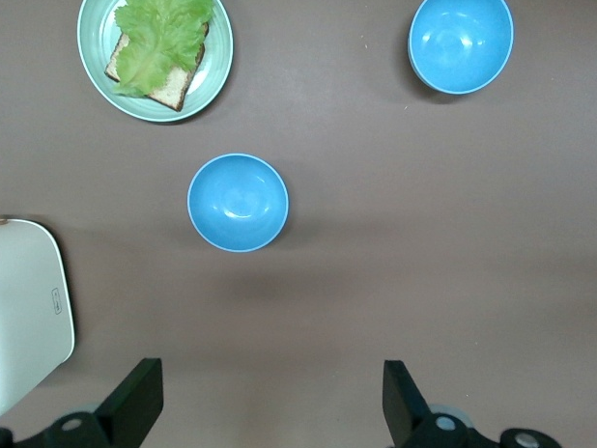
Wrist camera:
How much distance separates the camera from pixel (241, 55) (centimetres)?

about 51.4 cm

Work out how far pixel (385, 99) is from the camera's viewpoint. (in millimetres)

about 532 mm

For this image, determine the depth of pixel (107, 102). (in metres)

about 0.520 m

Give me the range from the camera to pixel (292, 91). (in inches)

about 20.7 in

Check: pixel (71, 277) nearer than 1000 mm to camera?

yes

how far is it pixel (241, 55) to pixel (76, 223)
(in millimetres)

about 343 mm

